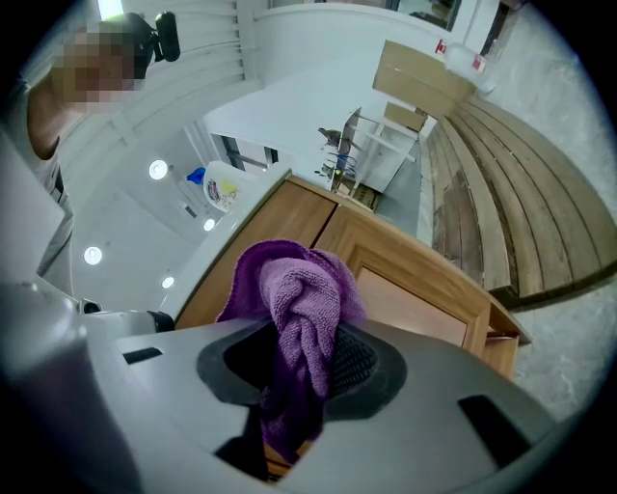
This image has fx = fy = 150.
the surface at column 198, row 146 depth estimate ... 3111 millimetres
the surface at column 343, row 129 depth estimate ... 1149 millimetres
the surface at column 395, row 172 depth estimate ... 1713 millimetres
